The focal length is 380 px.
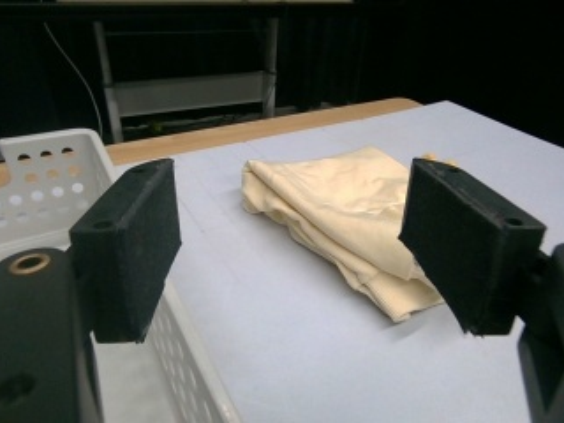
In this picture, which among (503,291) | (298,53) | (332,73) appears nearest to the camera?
(503,291)

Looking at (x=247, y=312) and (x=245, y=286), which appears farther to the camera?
(x=245, y=286)

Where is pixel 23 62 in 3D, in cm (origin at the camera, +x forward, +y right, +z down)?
(134.5, -93.6, -54.1)

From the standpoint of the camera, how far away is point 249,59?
1.759 meters

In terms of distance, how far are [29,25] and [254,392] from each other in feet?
5.178

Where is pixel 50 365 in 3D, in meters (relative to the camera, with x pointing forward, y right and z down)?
(0.050, -0.031, 0.021)

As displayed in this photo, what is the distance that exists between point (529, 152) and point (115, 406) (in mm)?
557

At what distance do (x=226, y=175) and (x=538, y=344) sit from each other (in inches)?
14.10

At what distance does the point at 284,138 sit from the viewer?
0.496 meters

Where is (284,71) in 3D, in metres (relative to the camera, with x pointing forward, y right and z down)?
(2.116, 0.013, -0.779)

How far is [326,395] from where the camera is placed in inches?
8.41

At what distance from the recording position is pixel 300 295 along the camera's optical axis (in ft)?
0.900

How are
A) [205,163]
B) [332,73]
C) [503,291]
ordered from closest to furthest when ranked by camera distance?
1. [503,291]
2. [205,163]
3. [332,73]

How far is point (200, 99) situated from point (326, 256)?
159.0 cm

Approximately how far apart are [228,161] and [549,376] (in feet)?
1.284

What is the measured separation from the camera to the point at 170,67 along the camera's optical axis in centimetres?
160.5

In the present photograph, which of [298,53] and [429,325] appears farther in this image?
[298,53]

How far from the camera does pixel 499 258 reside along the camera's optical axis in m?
0.077

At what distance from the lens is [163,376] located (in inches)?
8.26

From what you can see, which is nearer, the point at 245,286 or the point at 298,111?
the point at 245,286

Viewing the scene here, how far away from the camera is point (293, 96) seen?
88.24 inches

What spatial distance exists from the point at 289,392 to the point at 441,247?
0.153 meters

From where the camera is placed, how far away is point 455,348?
247 millimetres
